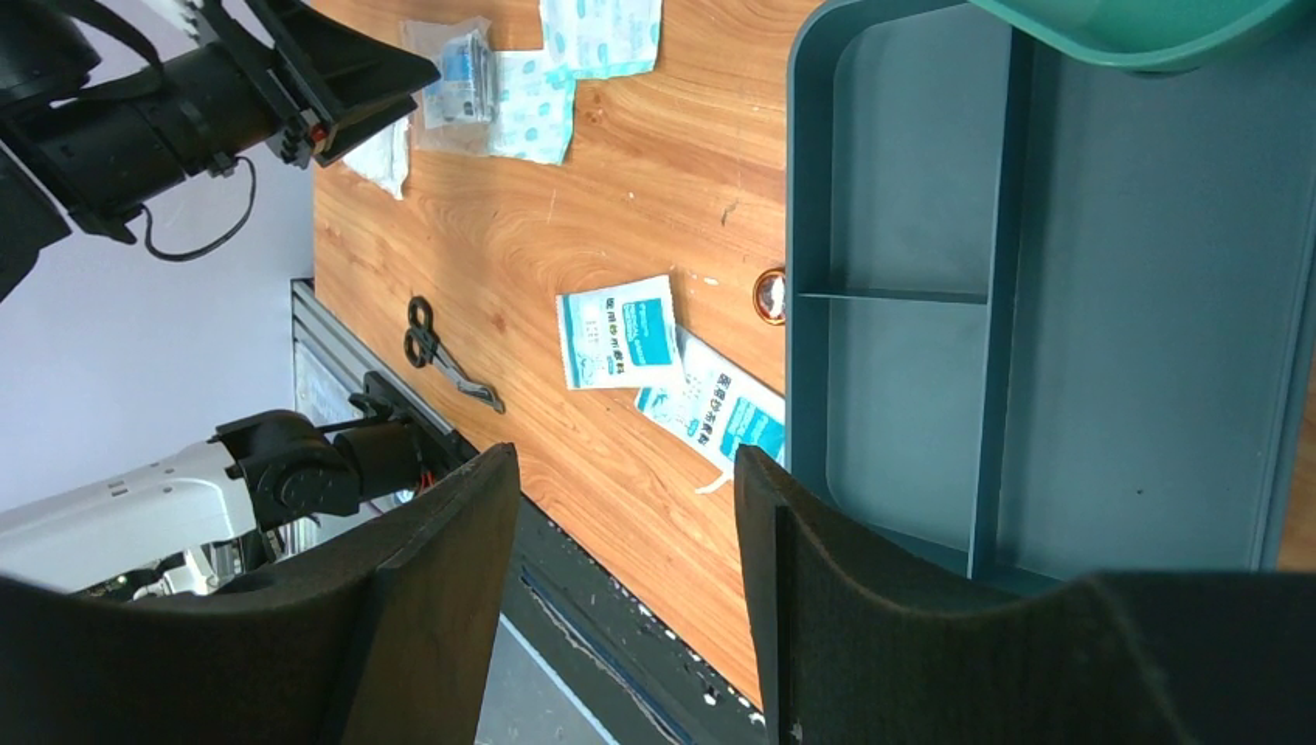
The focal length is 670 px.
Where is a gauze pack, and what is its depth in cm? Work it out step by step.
Pixel: (615, 318)
Endpoints: (611, 287), (625, 387)
Size in the image = √((625 - 611)² + (387 - 287)²) = 101 px
Actual size ≈ 5.8 cm
Distance from the camera = focal length × actual size / size in the image = 670 × 5.8 / 101 = 38.5 cm
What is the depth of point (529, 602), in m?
0.509
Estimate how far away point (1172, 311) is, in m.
0.204
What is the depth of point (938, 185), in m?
0.246
